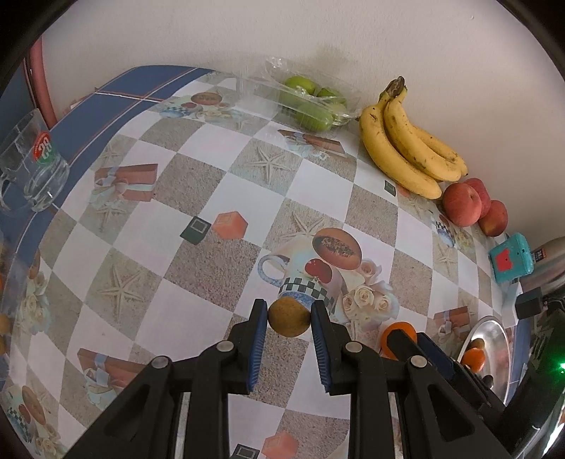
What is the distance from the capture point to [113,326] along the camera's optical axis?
128 mm

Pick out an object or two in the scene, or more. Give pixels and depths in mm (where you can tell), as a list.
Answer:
- metal flask (544,261)
- glass mug (31,162)
- small brown-yellow fruit (290,316): 116 mm

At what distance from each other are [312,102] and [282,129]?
0.184 ft

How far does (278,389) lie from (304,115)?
1.010ft

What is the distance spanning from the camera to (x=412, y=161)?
0.242 meters

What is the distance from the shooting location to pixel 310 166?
9.28 inches

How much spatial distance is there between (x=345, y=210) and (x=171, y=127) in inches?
9.18

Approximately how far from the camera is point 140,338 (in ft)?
0.435

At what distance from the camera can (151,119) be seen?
211mm

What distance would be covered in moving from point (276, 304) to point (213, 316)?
0.216 ft

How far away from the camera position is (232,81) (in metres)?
0.295

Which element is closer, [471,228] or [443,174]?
[443,174]

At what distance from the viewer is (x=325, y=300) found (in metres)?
0.182

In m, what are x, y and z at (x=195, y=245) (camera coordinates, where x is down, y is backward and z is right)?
(-0.003, -0.174, -0.078)

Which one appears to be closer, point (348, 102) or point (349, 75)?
point (348, 102)

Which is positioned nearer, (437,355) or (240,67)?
(437,355)

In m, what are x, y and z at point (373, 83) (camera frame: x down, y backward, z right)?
(-0.281, -0.268, 0.147)

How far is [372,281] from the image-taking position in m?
0.200
